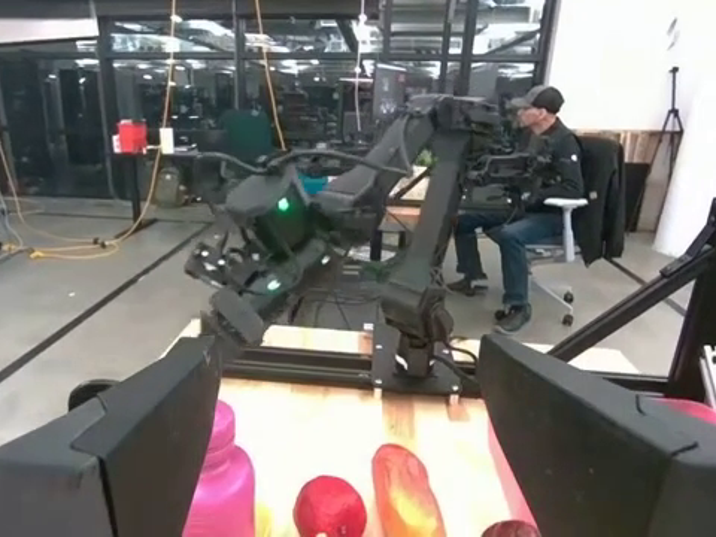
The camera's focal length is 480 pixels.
Query: How should the gripper move laterally to line up with the purple bottle: to the right or to the left?
Result: Left.
Query: Would a 50cm advance along the gripper axis leave the fingertips short of the level of the red fruit at (x=328, y=507)?
Result: No.
Query: How must the purple bottle at (x=223, y=506) translate in the camera frame (left/right, up/down, forward/back) to arrive where the red fruit at (x=328, y=507) is? Use cm.
Result: Right 8.0cm, then down 3.7cm, then forward 7.5cm.
